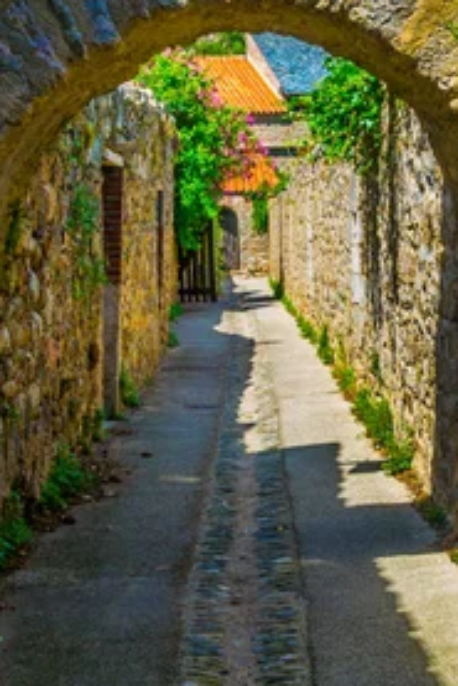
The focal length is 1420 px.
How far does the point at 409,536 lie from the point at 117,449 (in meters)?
3.18

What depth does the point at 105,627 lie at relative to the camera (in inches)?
201

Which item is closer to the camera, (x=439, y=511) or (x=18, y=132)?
(x=18, y=132)

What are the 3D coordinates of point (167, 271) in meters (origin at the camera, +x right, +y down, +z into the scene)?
(-0.80, -0.93, 18.31)

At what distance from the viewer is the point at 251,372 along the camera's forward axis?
1429 centimetres

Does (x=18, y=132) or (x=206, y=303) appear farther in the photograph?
(x=206, y=303)

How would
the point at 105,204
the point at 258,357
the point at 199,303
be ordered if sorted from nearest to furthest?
the point at 105,204
the point at 258,357
the point at 199,303

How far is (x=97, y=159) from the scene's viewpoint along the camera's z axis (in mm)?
9659

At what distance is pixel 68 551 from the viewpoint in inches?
250

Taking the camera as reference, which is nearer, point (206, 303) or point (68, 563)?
point (68, 563)

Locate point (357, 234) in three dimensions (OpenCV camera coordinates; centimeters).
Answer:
(102, -87, 1124)

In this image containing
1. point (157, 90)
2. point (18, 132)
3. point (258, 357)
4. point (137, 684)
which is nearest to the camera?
point (137, 684)

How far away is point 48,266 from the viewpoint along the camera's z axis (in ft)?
24.6

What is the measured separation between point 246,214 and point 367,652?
32.7 meters

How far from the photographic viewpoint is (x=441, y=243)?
689 cm

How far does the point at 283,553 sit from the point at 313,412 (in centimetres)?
446

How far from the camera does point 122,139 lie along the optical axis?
456 inches

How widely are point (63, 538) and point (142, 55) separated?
2244mm

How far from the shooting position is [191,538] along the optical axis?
662 cm

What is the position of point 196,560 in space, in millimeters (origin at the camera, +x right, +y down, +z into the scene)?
(-137, 934, 6145)

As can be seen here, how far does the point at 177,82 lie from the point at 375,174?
479 inches

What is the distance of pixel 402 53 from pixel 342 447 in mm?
4010

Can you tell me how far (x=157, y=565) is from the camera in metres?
6.07
